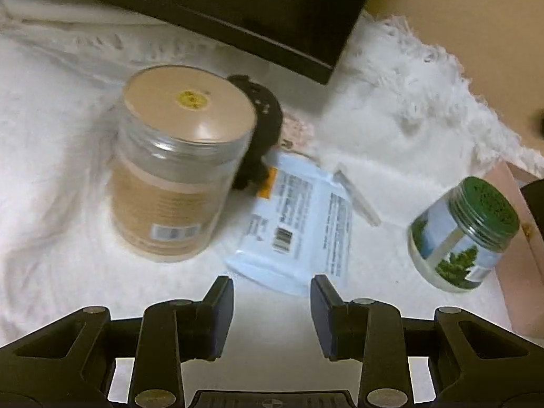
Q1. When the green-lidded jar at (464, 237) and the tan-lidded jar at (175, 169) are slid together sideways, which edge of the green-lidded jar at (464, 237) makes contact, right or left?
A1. Left

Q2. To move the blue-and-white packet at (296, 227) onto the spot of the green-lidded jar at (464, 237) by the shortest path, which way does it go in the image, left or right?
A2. Right

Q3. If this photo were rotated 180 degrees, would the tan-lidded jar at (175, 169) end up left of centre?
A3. No

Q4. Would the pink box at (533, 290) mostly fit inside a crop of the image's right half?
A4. Yes

